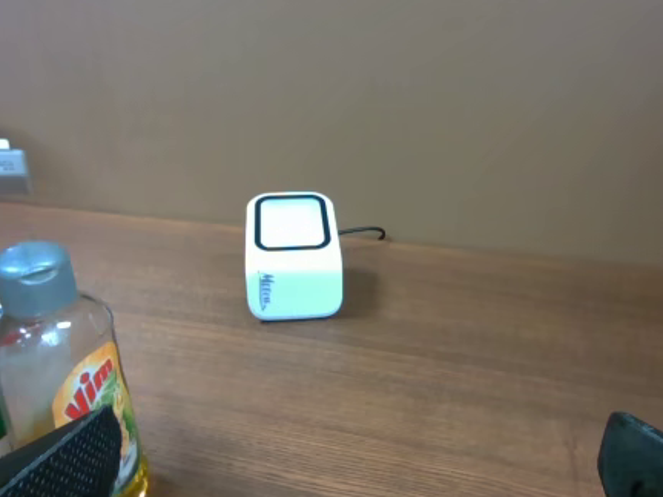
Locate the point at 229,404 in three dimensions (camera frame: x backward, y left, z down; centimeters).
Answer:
(-37.6, 7.6, 11.7)

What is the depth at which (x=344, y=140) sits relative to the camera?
2.001ft

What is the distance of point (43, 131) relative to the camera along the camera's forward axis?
0.72 metres

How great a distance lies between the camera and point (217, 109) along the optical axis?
2.088ft

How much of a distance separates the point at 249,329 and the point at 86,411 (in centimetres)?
22.4

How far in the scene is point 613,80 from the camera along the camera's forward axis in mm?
505

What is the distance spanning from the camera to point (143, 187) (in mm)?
715

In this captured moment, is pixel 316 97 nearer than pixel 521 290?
No

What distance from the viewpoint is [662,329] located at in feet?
1.51

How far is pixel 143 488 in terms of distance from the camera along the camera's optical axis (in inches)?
11.78

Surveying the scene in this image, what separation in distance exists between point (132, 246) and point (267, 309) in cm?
25.9

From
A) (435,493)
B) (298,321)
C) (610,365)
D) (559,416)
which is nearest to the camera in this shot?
(435,493)

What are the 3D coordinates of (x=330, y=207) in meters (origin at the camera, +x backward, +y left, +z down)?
(-0.524, 0.000, -0.042)

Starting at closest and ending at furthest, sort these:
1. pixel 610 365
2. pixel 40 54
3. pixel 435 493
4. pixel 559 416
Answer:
1. pixel 435 493
2. pixel 559 416
3. pixel 610 365
4. pixel 40 54

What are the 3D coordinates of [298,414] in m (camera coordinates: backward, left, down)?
(-0.366, 0.024, 0.122)

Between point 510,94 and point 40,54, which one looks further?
point 40,54

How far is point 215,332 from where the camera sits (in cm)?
46.5

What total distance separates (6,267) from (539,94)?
1.674 ft

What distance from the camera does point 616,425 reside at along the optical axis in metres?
0.09

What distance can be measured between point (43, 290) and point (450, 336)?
0.34 m

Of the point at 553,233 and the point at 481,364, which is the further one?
the point at 553,233

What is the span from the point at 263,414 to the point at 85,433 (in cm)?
29.4

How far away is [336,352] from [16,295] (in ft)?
0.87
